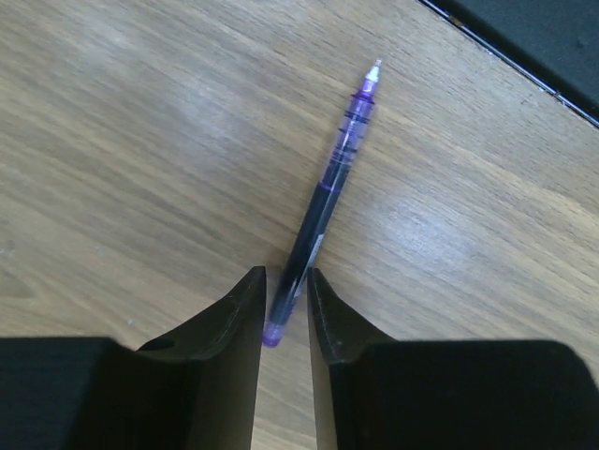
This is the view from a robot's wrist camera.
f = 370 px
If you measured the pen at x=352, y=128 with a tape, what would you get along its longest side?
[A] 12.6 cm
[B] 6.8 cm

[A] 12.6 cm

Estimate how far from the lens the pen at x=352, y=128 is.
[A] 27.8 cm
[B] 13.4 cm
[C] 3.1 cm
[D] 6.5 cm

[B] 13.4 cm

